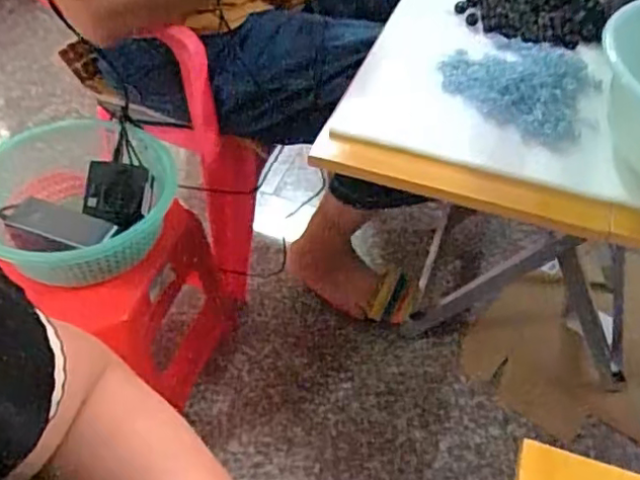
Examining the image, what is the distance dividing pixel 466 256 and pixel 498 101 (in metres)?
0.58

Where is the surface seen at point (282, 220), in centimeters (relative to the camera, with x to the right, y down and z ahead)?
(-8.3, -4.3, 136.5)

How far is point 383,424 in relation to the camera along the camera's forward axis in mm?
964

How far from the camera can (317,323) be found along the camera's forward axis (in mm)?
1092

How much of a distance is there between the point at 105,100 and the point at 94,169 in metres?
0.21

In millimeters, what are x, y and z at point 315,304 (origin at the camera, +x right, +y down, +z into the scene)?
(-8, 116, 1116)

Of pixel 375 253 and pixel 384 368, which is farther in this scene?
pixel 375 253

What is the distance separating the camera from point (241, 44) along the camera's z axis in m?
0.83

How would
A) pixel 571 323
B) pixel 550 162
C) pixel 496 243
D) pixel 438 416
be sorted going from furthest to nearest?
pixel 496 243 > pixel 571 323 > pixel 438 416 > pixel 550 162

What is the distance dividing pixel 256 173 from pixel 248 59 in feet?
0.61

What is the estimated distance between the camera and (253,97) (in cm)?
89.1

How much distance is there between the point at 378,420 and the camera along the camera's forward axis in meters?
0.97

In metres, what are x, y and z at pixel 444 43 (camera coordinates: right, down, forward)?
(0.160, -0.253, 0.792)

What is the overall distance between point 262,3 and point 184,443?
0.70 m

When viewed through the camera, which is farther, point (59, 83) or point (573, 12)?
point (59, 83)

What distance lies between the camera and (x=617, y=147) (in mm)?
607

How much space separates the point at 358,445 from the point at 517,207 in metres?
0.52

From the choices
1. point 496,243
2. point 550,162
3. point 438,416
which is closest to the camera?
point 550,162

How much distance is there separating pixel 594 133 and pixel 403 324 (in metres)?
0.53

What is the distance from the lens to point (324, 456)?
92.9cm

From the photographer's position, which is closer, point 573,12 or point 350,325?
point 573,12

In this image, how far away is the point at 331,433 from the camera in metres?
0.95

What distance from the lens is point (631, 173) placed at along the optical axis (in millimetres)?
597
